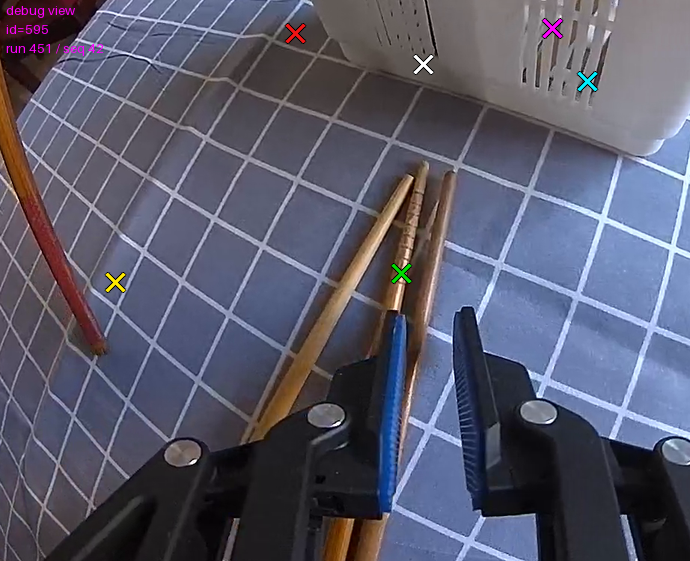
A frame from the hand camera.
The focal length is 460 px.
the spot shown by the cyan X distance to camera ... 109 mm.
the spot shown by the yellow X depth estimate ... 185 mm.
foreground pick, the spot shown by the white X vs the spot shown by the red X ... The spot shown by the white X.
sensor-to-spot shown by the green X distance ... 144 mm.
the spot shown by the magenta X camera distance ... 97 mm.
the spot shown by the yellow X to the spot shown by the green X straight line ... 125 mm.
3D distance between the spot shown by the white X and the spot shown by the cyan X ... 60 mm.
